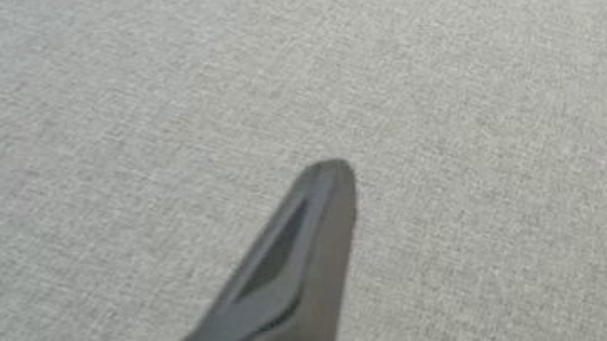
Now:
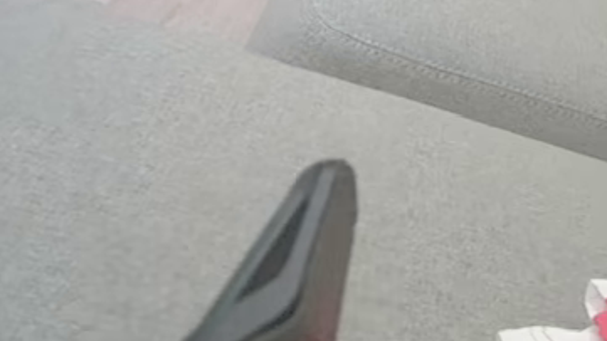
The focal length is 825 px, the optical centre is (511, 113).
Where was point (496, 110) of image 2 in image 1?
out of view
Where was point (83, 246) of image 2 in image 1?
[393, 87]
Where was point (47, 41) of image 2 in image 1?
out of view
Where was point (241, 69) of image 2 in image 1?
out of view
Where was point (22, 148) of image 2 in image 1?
out of view
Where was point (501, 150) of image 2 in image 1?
out of view
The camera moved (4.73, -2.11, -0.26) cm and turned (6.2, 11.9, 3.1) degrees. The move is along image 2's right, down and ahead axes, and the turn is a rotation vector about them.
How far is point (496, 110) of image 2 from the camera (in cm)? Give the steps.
Same point in image 1: out of view, so can't triangulate
Estimated depth ≈ 67.1 cm
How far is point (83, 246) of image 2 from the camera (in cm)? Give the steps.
Same point in image 1: (393, 87)
Lens distortion: small
Without the rotation = (393, 87) rotated by (-6.2, -11.9, -3.1) degrees = (211, 189)
Shift in x = 211 - 83 = 128 px
Pixels from centre = 211 - 511 = -300 px
Depth = (focal length · move right - pixels from centre · move ahead) / shift = (825 · 4.73 - (-300) · (-0.26)) / 128 = (3902.25 - 78) / 128 = 3824.25 / 128 = 29.9 cm
